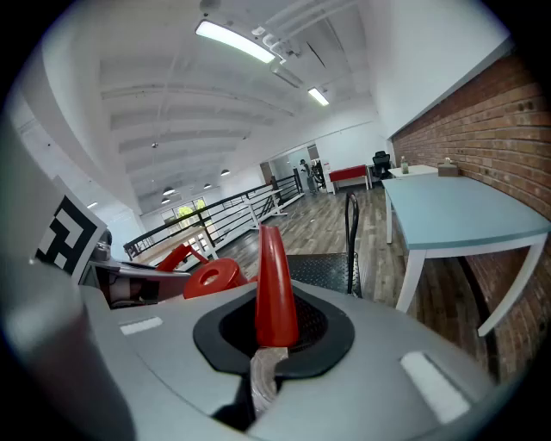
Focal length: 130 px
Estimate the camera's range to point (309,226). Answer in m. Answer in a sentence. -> The camera sees point (309,226) at a depth of 2.42 m.
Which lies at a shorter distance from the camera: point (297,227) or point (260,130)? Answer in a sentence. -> For point (297,227) versus point (260,130), closer to the camera is point (297,227).
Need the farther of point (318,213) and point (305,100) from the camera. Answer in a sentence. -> Of point (318,213) and point (305,100), the one sitting further away is point (305,100).
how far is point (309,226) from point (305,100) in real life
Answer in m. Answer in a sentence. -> The real-world distance between point (305,100) and point (309,226) is approximately 4.14 m.
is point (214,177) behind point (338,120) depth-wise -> yes
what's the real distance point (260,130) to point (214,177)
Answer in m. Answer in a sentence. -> Point (260,130) and point (214,177) sit about 3.29 m from each other.
